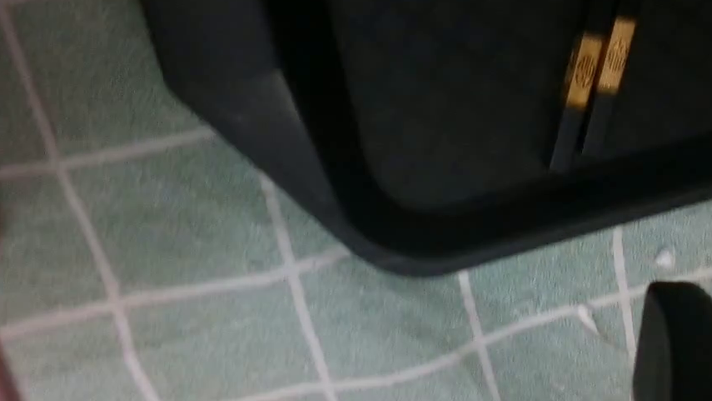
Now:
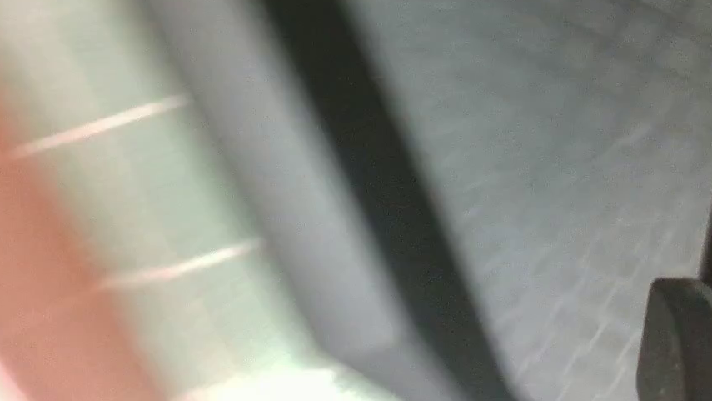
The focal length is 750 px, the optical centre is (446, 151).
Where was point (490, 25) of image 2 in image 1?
out of view
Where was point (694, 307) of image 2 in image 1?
on the gripper
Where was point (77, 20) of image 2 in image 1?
out of view
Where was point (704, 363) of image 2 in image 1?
on the gripper
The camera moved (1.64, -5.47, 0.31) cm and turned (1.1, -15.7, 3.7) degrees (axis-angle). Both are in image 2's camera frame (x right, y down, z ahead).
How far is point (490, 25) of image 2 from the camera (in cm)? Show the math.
In image 1: out of view, so can't triangulate
Depth ≈ 17.0 cm
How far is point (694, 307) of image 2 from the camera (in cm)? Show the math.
In image 1: it moves with the camera, so can't triangulate
Depth ≈ 10.5 cm
